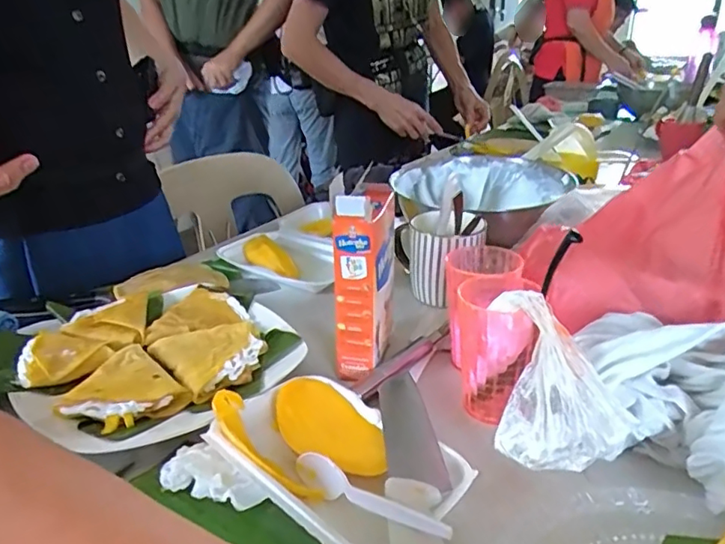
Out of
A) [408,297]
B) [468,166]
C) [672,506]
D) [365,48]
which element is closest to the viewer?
[672,506]

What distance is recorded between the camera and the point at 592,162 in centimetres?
101.5

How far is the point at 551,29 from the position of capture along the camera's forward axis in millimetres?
2387

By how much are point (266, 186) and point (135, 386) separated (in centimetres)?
87.6

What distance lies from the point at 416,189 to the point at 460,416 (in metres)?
0.456

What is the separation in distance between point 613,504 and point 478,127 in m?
1.142

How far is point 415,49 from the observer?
4.422 ft

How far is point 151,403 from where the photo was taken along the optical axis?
17.76 inches

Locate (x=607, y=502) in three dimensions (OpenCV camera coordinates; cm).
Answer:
(15.2, 14.3, 35.4)

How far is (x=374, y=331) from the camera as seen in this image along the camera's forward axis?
1.637 feet

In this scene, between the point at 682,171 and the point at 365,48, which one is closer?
the point at 682,171

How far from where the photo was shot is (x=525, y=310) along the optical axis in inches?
16.35

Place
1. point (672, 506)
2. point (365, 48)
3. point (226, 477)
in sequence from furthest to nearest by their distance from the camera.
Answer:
point (365, 48)
point (226, 477)
point (672, 506)

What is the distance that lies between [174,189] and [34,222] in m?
0.407

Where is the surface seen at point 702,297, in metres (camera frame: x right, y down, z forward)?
(0.263, 0.019, 0.439)

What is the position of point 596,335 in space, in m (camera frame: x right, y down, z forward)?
(0.171, 0.046, 0.416)

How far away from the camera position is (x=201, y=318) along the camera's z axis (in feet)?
1.890

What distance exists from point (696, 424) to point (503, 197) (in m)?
0.542

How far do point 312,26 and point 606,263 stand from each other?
1010 mm

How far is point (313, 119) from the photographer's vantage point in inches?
104.25

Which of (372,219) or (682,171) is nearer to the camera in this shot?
(372,219)

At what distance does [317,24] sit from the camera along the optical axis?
1.279 m

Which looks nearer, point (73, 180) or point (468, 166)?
point (73, 180)
